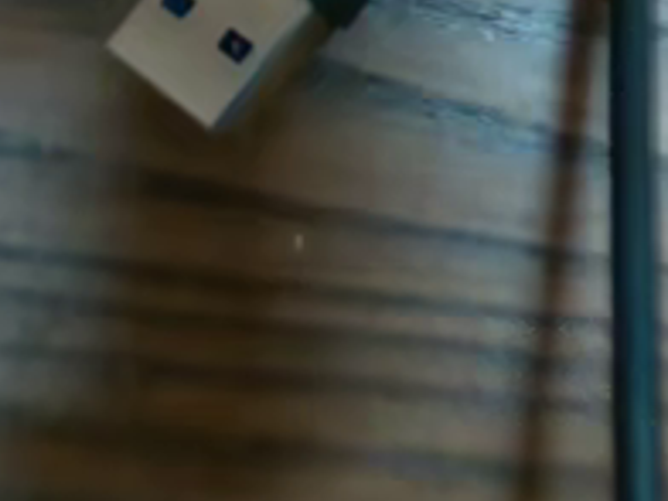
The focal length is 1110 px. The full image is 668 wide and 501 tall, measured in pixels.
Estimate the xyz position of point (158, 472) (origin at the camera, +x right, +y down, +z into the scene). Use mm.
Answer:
(-15, 20, 104)

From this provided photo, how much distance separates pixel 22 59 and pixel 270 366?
0.107 feet

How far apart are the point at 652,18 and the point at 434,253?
29mm

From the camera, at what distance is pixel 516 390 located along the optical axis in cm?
10.4

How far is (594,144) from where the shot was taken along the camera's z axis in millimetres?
101

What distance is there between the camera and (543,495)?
0.345 feet

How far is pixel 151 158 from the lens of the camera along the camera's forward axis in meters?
0.10

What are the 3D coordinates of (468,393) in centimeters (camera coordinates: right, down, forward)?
(1.3, 1.3, 10.3)

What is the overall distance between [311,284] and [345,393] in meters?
0.01

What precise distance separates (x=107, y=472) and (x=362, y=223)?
0.102 feet

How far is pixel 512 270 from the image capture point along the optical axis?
0.10 m

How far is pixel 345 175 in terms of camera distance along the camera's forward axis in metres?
0.10

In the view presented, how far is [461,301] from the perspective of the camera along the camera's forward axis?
4.03 inches

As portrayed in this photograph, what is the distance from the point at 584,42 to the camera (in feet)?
0.33

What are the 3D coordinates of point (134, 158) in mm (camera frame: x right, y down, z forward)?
(-16, -8, 100)

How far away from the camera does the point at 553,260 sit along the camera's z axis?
102 mm
